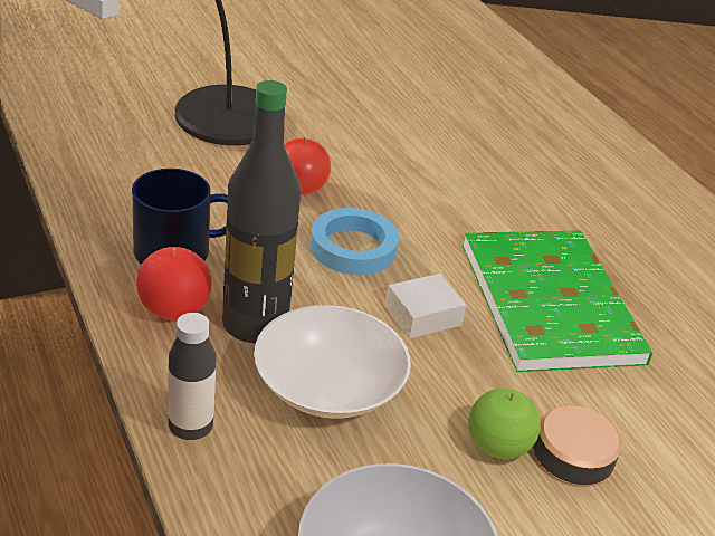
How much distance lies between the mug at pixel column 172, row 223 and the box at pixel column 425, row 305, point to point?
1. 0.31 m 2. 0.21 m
1.
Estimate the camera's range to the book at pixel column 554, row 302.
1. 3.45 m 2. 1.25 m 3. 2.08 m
2.
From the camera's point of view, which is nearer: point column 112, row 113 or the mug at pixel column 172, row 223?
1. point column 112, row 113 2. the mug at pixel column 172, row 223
2.
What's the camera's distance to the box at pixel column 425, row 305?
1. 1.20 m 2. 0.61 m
1.
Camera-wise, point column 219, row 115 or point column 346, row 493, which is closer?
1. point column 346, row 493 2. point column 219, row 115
1.
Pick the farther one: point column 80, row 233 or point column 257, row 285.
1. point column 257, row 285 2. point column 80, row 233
2.
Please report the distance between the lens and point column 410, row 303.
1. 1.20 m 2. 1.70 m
1.
